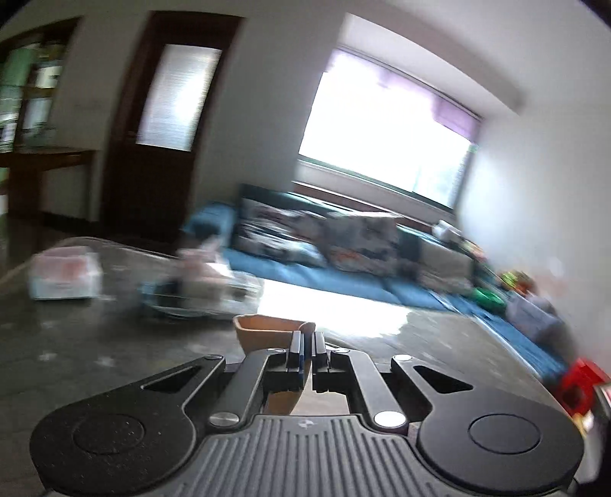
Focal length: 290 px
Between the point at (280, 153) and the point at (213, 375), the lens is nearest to the point at (213, 375).
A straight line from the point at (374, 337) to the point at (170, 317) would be 0.39 m long.
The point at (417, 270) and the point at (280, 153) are 1.52 m apart.
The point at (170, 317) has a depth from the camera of 0.40 m.
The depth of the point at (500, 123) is 2.48 m.
